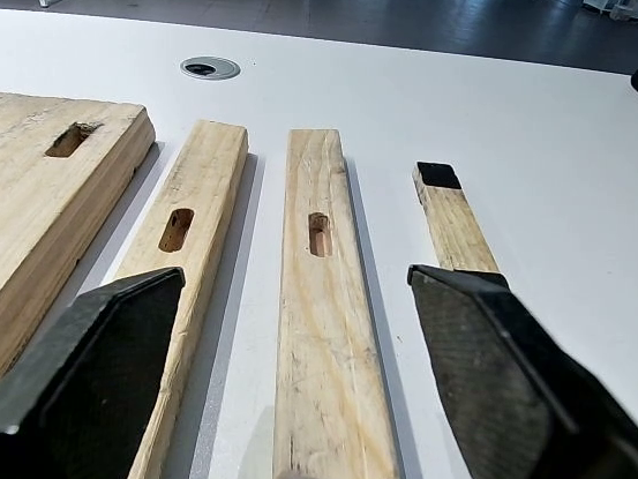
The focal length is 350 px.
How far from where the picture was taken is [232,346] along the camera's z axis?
0.474ft

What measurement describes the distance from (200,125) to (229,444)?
0.622 ft

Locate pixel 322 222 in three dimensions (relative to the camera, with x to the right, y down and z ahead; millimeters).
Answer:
(2, -9, 181)

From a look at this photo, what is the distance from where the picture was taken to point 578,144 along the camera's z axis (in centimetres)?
32.9

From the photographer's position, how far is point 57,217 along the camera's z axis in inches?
5.82

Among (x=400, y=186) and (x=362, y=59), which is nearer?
(x=400, y=186)

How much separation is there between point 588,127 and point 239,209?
0.355 meters

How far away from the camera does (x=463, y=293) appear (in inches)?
2.90

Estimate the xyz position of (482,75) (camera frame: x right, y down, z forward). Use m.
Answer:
(0.189, -0.190, 0.428)

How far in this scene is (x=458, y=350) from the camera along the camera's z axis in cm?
7.5

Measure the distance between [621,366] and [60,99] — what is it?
1.136ft

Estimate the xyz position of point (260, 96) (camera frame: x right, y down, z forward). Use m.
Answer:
(-0.054, -0.130, 0.322)

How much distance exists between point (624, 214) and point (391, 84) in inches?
9.10

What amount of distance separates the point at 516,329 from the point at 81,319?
7.8 centimetres

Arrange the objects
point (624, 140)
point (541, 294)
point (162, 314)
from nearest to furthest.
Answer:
1. point (162, 314)
2. point (541, 294)
3. point (624, 140)

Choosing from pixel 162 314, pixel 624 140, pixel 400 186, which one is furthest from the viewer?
pixel 624 140

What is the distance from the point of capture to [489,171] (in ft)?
0.906

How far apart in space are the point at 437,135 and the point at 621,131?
20.5 cm

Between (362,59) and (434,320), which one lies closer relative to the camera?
(434,320)

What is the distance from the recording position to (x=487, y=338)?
0.064 m

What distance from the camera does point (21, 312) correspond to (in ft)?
0.414

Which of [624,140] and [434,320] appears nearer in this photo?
[434,320]

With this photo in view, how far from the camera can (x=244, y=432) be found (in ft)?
0.398
